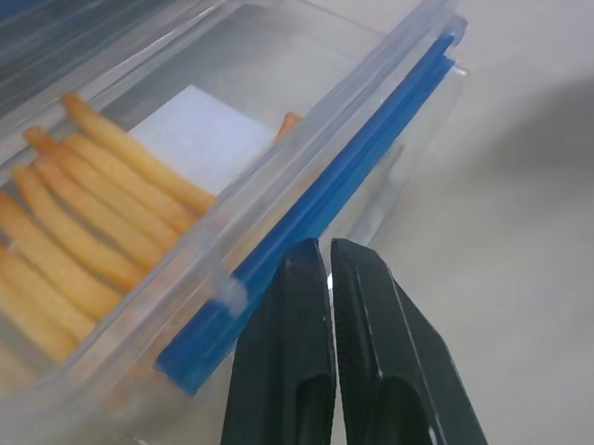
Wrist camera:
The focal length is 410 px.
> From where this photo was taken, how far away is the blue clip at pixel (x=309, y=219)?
about 12.5cm
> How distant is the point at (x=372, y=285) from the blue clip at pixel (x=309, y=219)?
about 5.6cm
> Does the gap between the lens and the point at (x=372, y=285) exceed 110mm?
no
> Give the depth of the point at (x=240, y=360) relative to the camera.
about 6.3cm
